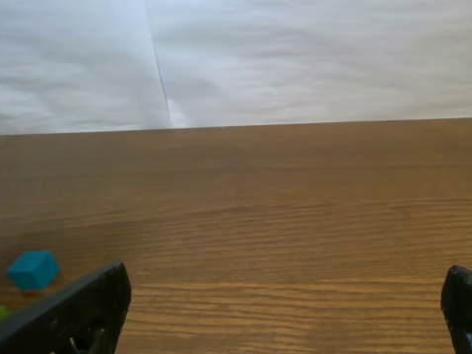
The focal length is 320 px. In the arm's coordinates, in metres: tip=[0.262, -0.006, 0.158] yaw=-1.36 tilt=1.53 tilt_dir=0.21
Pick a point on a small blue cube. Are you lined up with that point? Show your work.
Small blue cube: at (33, 268)
Spot straight below the gripper: below the picture
Gap right in the picture ≈ -0.251 m
Gap up in the picture ≈ 0.147 m
Picture right, in the arm's axes = (cos(yaw), sin(yaw)) = (cos(-1.36), sin(-1.36)) = (0.209, -0.978)
Picture up, in the arm's axes = (-sin(yaw), cos(yaw)) = (0.978, 0.209)
Move = gap right · picture right + gap up · picture up = -0.251 · (0.209, -0.978) + 0.147 · (0.978, 0.209) = (0.091, 0.276) m
New position = tip + move = (0.262, -0.006) + (0.091, 0.276) = (0.353, 0.270) m
Distance to move = √(0.091² + 0.276²) = 0.291 m
Lined up (within 0.02 m)? 0.291 ≥ 0.02, so no
